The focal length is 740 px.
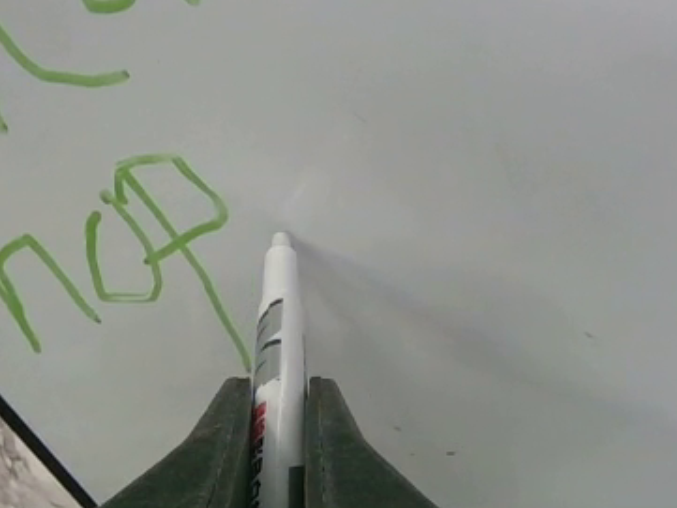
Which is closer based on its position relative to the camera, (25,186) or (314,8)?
(314,8)

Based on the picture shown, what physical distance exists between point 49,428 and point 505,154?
0.16m

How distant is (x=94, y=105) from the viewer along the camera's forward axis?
6.59 inches

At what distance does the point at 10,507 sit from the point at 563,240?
0.32m

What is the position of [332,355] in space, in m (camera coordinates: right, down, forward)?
(-0.002, 0.028, 0.201)

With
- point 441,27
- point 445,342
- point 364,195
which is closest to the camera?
point 441,27

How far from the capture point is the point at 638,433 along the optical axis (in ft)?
0.68

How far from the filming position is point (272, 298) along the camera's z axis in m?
0.16

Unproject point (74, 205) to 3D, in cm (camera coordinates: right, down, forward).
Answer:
(-6.6, -1.2, 18.2)

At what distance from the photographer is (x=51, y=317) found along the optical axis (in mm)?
203

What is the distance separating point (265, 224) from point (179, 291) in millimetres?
33

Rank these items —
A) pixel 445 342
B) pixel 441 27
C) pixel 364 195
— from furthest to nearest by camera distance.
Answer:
pixel 445 342
pixel 364 195
pixel 441 27

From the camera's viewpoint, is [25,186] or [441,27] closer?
[441,27]

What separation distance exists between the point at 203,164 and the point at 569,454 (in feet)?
0.44

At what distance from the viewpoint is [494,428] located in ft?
0.69

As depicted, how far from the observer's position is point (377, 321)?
0.19 metres

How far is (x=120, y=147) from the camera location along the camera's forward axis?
0.565 feet

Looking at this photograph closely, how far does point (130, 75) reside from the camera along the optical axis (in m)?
0.16

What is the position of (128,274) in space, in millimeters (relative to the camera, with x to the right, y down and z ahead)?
(-55, 6, 192)

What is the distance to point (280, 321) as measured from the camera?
149 mm

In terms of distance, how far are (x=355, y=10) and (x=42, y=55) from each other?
0.07 metres

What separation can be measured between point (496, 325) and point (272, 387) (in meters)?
0.08

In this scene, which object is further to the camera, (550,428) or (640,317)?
(550,428)
